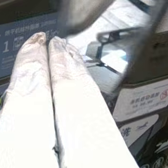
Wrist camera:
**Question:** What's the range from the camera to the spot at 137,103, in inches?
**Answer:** Maybe 36 inches.

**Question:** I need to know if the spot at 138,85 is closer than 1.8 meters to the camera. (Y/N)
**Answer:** Y.

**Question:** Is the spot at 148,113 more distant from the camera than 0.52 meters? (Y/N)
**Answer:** Y.

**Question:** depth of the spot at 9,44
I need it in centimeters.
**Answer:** The depth is 52 centimeters.

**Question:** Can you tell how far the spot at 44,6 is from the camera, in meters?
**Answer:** Depth: 0.53 meters.

